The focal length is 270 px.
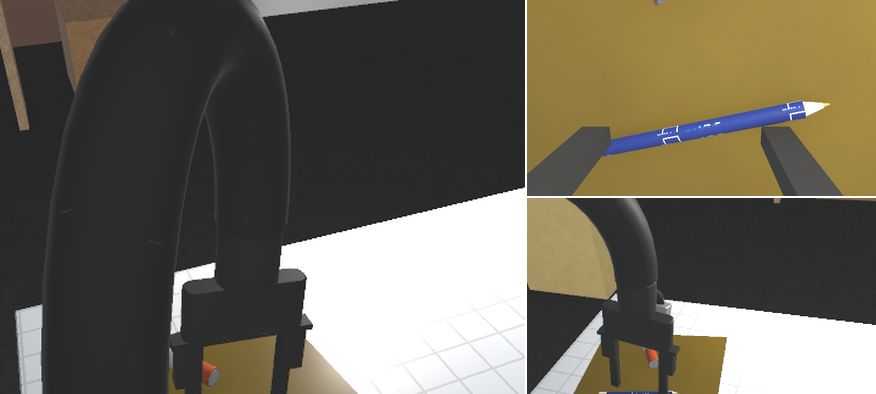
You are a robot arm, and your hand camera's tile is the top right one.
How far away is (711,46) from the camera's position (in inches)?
4.83

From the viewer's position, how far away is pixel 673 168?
148mm

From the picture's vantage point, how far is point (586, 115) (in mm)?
145

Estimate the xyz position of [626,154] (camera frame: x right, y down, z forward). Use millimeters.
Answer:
(-42, 32, 150)

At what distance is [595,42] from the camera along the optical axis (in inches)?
5.13

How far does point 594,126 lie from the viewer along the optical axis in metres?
0.15

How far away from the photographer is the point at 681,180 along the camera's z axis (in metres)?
0.15

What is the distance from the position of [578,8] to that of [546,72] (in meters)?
0.04

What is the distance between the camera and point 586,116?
0.14 metres

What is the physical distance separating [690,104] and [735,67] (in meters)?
0.03

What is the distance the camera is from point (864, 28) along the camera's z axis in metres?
0.11

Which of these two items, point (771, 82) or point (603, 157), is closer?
point (771, 82)

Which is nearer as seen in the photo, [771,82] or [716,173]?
[771,82]

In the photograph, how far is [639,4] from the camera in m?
0.12

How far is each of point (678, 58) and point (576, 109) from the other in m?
0.06

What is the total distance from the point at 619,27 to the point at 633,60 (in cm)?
1.7

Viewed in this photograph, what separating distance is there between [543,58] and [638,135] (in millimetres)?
62

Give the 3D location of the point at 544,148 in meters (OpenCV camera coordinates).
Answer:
(-0.092, 0.030, 0.157)

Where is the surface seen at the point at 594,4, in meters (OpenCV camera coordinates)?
(-0.049, -0.043, 0.124)

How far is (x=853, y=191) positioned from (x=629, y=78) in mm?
128
